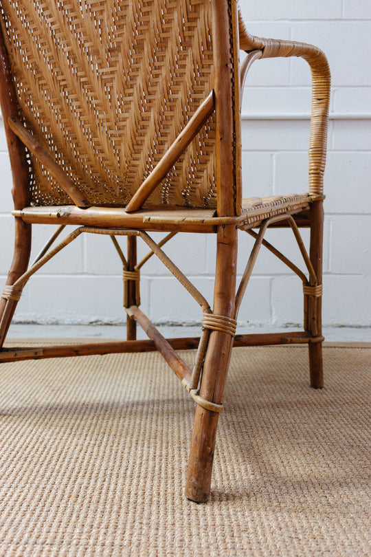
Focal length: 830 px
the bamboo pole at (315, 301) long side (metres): 0.36
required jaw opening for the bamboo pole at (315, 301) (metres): 0.03
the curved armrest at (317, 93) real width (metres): 0.03
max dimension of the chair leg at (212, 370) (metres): 0.41
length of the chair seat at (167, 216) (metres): 0.47
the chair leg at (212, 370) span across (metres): 0.03
